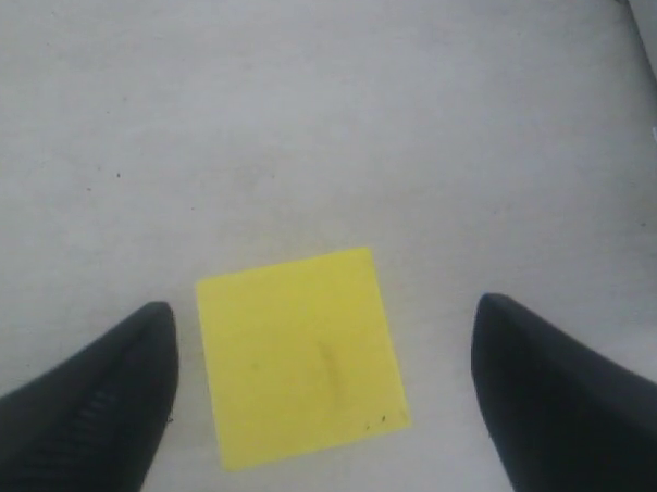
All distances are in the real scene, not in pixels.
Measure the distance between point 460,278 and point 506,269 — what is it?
0.071 ft

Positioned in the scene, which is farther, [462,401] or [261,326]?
[462,401]

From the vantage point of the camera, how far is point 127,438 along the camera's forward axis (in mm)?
86

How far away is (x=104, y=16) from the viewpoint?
262 millimetres

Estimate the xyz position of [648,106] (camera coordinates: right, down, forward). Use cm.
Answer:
(16.0, -7.0, 26.7)

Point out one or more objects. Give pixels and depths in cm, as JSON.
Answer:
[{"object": "cube", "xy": [301, 356], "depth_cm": 16.7}]

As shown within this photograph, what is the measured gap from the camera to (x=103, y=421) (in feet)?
0.25

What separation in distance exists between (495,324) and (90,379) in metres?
0.07

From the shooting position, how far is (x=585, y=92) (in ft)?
0.88

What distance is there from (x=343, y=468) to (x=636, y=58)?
246mm

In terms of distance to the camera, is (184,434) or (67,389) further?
(184,434)

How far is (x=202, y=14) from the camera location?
0.871 feet

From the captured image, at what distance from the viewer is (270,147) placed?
250 mm

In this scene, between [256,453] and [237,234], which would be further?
[237,234]

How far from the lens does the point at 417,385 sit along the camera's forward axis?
228 millimetres

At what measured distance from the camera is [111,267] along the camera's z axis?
233mm

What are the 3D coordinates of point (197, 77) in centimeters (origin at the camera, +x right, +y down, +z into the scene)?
(-6.3, -8.2, 25.7)

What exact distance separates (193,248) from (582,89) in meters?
0.20
